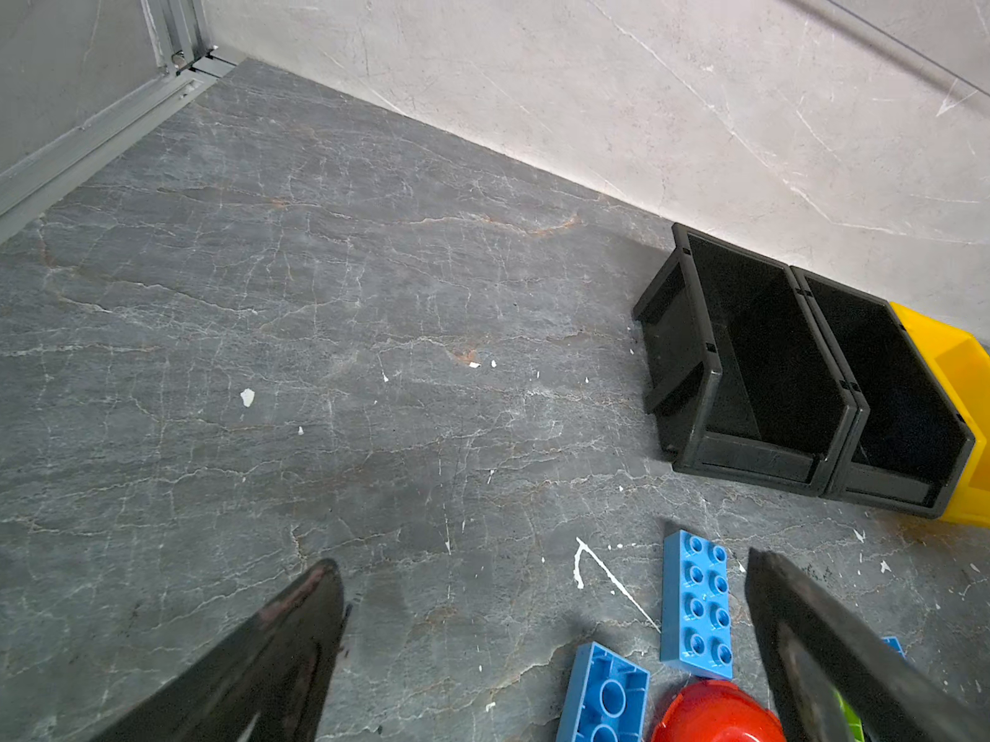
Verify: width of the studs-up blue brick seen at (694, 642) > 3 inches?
No
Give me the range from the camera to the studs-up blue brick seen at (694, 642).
22.4 centimeters
